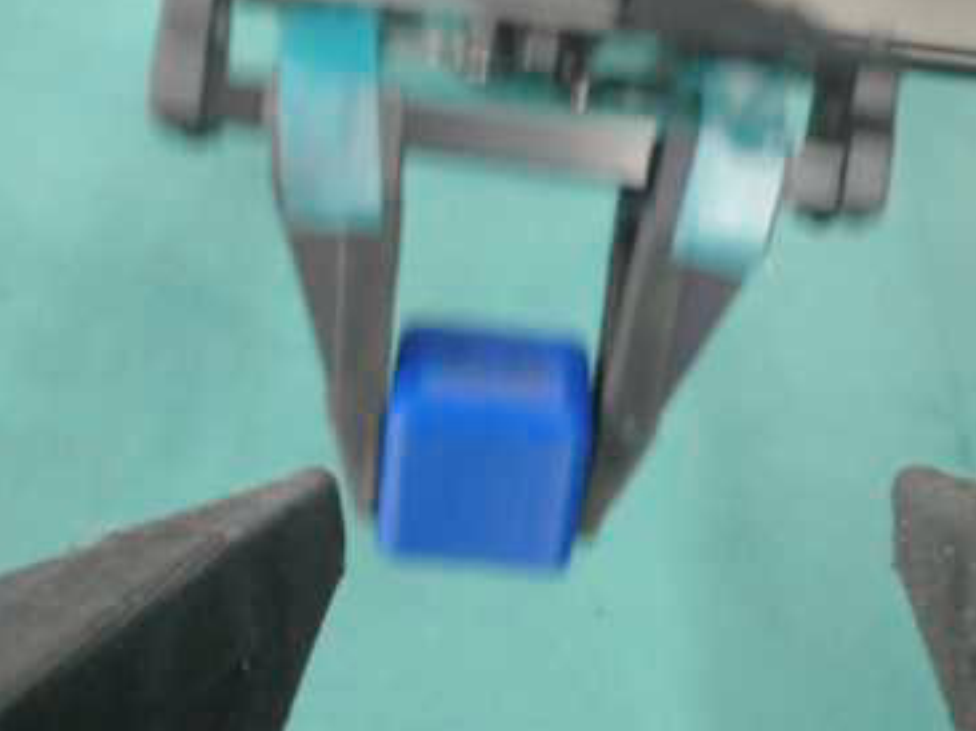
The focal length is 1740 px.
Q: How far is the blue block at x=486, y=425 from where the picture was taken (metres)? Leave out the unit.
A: 0.28
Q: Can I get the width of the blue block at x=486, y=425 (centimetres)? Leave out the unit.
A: 3
